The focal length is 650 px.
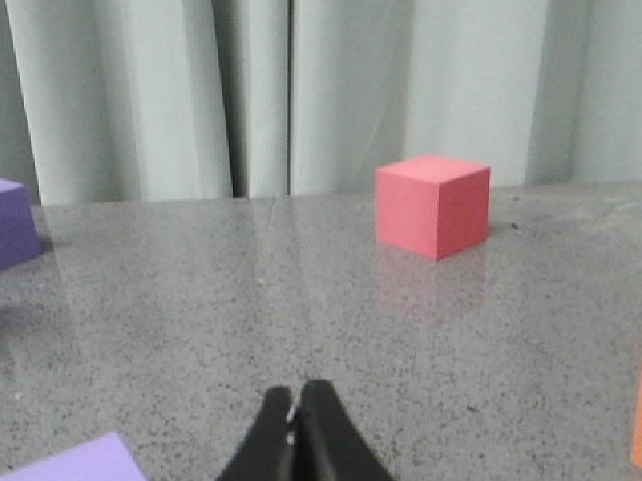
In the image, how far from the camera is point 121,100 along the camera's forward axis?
65.3 centimetres

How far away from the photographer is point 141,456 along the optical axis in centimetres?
29.1

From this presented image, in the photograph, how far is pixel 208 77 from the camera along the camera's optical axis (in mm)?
624

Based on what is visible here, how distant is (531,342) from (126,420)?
221 millimetres

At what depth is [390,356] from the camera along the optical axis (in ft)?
1.186

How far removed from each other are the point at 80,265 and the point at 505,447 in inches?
13.81

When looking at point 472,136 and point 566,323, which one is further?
point 472,136

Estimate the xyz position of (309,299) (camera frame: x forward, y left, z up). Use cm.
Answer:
(43.3, 0.8, -3.9)

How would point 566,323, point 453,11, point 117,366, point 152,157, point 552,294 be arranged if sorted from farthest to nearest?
1. point 152,157
2. point 453,11
3. point 552,294
4. point 566,323
5. point 117,366

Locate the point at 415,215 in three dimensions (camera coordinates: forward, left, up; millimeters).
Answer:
(487, -70, 18)

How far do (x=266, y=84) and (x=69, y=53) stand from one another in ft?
0.631

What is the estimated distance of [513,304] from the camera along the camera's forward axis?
1.357 ft

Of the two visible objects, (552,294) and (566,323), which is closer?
(566,323)

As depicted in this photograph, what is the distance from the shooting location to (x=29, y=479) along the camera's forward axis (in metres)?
0.192

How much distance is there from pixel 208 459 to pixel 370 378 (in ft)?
0.318

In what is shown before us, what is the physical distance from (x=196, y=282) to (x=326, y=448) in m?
0.386

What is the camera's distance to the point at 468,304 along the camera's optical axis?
0.416 m

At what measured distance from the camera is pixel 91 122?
2.155 ft

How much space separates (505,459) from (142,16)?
509 millimetres

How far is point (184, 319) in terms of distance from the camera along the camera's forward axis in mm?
411

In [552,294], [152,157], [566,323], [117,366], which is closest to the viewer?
[117,366]

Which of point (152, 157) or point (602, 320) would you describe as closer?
point (602, 320)

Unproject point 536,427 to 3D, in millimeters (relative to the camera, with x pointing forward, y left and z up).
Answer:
(301, -97, -85)
